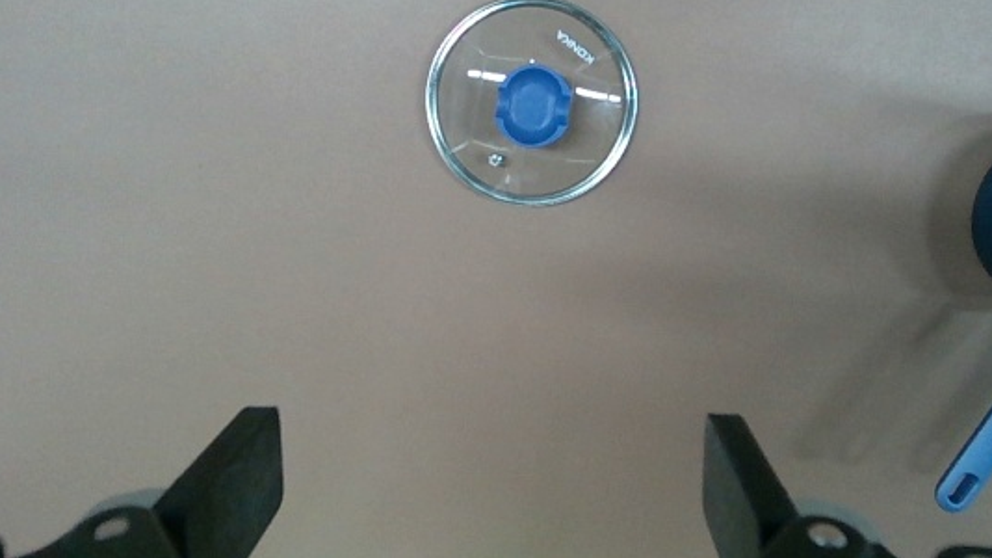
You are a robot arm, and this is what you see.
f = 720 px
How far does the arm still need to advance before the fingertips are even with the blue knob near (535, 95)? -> 38.3 centimetres.
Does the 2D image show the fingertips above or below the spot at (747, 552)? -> Above.
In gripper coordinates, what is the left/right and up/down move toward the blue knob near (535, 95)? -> Right by 0.7 centimetres / up by 9.4 centimetres.
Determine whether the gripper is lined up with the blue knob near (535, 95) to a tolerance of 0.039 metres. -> No.
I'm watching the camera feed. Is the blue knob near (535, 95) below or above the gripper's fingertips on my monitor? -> Above.
